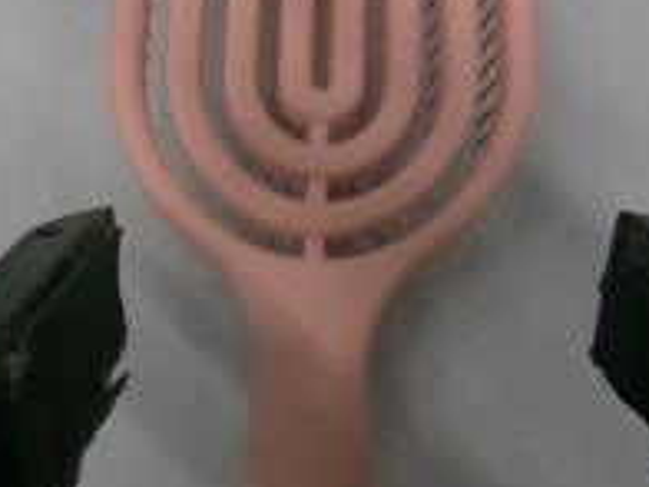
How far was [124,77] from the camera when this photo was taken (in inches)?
4.73

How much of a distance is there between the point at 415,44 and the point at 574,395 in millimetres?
79

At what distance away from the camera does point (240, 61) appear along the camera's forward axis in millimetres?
123

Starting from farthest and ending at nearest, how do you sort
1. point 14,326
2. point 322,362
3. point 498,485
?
point 498,485 → point 322,362 → point 14,326

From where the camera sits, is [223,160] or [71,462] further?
[223,160]

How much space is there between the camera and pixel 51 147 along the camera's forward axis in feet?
0.492

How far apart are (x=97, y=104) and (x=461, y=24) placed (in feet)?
0.257

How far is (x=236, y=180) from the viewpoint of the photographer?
0.121 meters

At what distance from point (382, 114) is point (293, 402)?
51mm

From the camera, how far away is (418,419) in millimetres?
147

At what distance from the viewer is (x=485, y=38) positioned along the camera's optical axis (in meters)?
0.128

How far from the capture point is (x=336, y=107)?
123mm

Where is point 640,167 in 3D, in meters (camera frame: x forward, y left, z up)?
(0.160, -0.069, 0.017)

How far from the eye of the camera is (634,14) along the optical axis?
0.544 feet

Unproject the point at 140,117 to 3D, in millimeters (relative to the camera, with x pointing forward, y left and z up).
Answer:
(121, 32, 22)

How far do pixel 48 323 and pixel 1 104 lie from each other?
0.095 metres

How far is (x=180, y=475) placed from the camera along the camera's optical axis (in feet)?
0.465

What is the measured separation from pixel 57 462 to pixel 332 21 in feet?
0.283

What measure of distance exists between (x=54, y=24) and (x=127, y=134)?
0.052m

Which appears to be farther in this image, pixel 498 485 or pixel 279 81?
pixel 498 485

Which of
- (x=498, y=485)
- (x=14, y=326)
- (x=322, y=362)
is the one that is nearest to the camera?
(x=14, y=326)

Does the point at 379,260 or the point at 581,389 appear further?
the point at 581,389

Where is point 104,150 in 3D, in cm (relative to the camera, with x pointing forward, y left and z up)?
(15.1, 4.7, 2.0)
